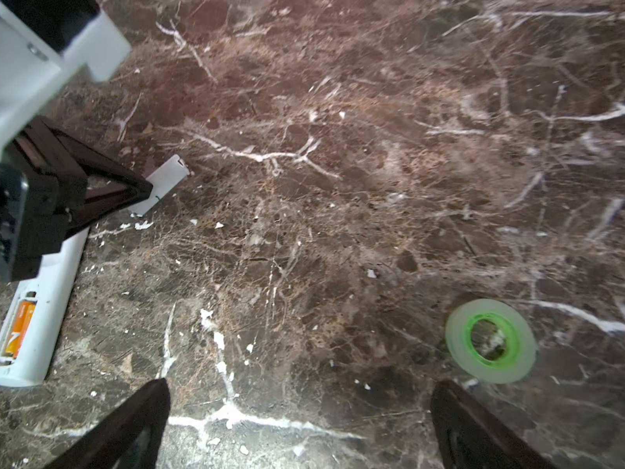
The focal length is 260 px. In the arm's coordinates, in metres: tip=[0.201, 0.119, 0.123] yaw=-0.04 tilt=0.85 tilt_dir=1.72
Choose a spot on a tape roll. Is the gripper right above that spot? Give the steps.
Tape roll: at (511, 365)
Where the gripper would land: (327, 370)
Error right in the image ≈ 0.121 m
Error up in the image ≈ 0.004 m
Image right, in the arm's axes = (cos(yaw), sin(yaw)) = (cos(-0.04), sin(-0.04)) = (0.999, -0.040)
Image up, in the arm's axes = (-sin(yaw), cos(yaw)) = (0.040, 0.999)
Move = error right * image right + error up * image up = 0.121 * (0.999, -0.040) + 0.004 * (0.040, 0.999) = (0.121, -0.001) m
Target = tip + move = (0.201, 0.119) + (0.121, -0.001) = (0.322, 0.118) m
Distance to move = sqrt(0.121^2 + (-0.001)^2) = 0.121 m
Lined up (within 0.02 m)? 0.121 >= 0.02, so no
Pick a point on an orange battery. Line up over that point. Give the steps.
Orange battery: at (26, 306)
Where the gripper would land: (327, 370)
Error right in the image ≈ -0.278 m
Error up in the image ≈ 0.050 m
Image right, in the arm's axes = (cos(yaw), sin(yaw)) = (cos(-0.04), sin(-0.04)) = (0.999, -0.040)
Image up, in the arm's axes = (-sin(yaw), cos(yaw)) = (0.040, 0.999)
Move = error right * image right + error up * image up = -0.278 * (0.999, -0.040) + 0.050 * (0.040, 0.999) = (-0.276, 0.061) m
Target = tip + move = (0.201, 0.119) + (-0.276, 0.061) = (-0.075, 0.180) m
Distance to move = sqrt((-0.276)^2 + 0.061^2) = 0.283 m
Lined up before moving (within 0.02 m)? 0.283 >= 0.02, so no
